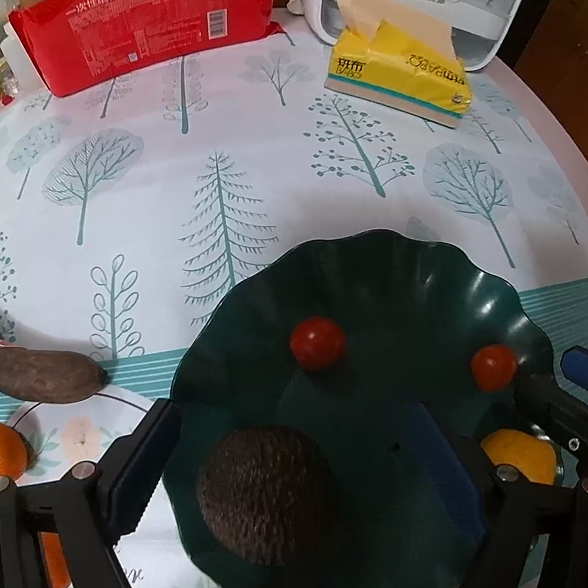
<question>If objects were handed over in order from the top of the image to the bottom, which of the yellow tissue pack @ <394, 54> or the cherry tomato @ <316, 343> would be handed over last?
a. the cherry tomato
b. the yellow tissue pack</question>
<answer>a.</answer>
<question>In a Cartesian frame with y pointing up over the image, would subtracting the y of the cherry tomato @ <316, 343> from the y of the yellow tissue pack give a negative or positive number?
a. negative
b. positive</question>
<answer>b.</answer>
